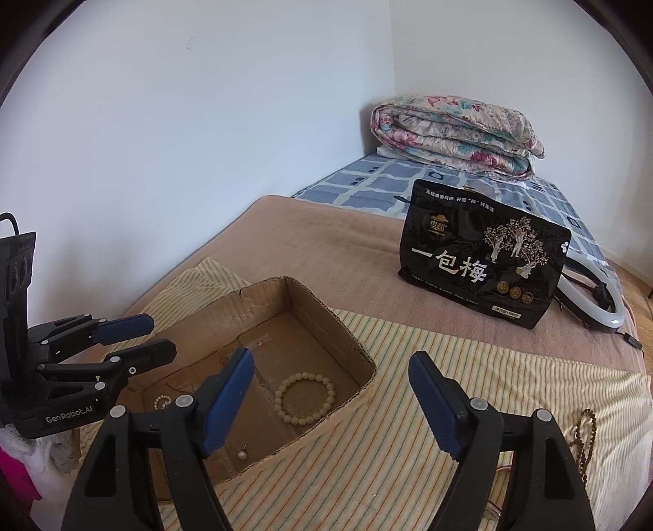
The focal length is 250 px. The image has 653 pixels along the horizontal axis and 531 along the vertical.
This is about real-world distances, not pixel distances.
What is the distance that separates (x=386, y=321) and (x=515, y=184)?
3.159ft

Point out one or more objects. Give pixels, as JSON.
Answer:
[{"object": "pale bead bracelet", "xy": [304, 398]}]

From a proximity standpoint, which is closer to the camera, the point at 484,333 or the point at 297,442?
the point at 297,442

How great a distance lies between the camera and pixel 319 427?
17.1cm

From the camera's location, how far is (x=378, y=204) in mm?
596

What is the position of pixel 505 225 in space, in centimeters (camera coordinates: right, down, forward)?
(22.3, -7.3, 25.3)

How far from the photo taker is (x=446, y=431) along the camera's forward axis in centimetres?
6.9

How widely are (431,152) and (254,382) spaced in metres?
1.034

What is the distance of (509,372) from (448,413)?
246 mm

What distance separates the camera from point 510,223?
9.75 inches

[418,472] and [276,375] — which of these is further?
[276,375]

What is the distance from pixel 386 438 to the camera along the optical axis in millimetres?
203

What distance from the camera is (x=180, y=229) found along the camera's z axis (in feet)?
1.434

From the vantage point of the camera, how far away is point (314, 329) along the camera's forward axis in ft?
0.955

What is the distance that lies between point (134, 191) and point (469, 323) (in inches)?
22.56

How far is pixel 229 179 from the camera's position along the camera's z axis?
0.505 m

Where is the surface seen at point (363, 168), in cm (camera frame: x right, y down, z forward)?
(13.3, -43.3, 87.3)

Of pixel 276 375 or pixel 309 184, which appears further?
pixel 309 184
